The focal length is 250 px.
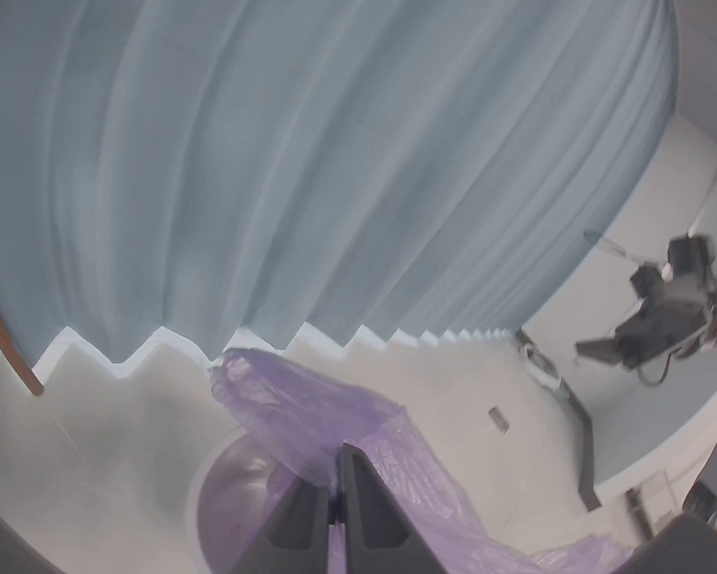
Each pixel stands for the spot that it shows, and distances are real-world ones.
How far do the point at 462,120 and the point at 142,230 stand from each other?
0.608m

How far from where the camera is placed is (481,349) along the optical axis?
134.3cm

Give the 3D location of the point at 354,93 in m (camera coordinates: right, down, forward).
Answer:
(0.001, -0.301, 0.345)

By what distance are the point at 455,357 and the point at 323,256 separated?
895 millimetres

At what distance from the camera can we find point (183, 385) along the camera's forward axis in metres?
0.406

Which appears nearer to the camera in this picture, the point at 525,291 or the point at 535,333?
the point at 525,291

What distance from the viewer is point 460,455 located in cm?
63.7

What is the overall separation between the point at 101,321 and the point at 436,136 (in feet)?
2.266

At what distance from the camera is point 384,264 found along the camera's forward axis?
0.600 m

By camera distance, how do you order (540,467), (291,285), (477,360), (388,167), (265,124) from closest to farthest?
(265,124) → (388,167) → (291,285) → (540,467) → (477,360)

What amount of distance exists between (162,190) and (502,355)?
5.756ft

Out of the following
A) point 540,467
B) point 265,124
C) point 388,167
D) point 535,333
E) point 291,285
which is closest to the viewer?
point 265,124

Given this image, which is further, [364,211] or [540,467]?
[540,467]

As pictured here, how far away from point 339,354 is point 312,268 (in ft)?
1.143

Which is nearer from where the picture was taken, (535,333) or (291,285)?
(291,285)

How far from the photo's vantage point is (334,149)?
0.383 m

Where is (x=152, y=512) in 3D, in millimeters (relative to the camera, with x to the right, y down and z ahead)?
(-311, 340, 212)

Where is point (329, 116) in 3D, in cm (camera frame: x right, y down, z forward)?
(-4.0, -27.2, 36.2)

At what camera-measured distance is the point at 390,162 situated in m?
0.383

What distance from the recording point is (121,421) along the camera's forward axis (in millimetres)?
282

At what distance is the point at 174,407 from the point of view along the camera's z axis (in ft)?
1.195

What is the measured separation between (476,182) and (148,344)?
868 millimetres

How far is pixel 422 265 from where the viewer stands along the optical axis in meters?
0.721
